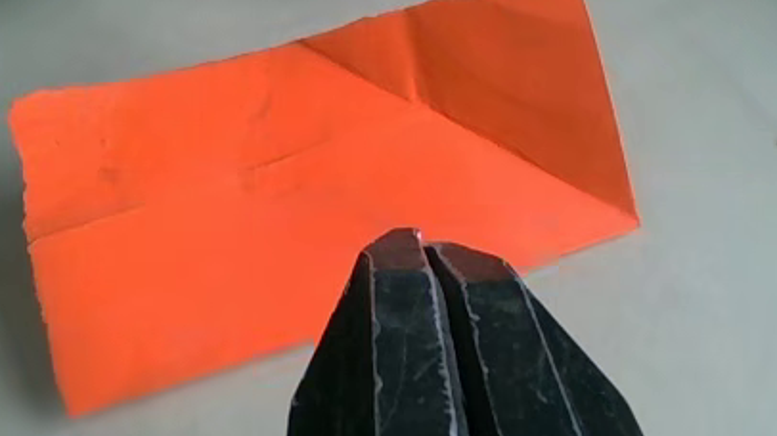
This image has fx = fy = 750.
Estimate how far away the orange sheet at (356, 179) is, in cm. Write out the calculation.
Real size ≈ 14.8 cm
Opposite edges: (33, 259), (613, 116)
Apparent size = sqrt((613 - 33)^2 + (259 - 116)^2) = 597 px
Distance = focal length * real size / apparent size = 750 * 14.8 / 597 = 18.6 cm
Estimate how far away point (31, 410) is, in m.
0.159
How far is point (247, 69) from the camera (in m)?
0.190
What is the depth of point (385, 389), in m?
0.064
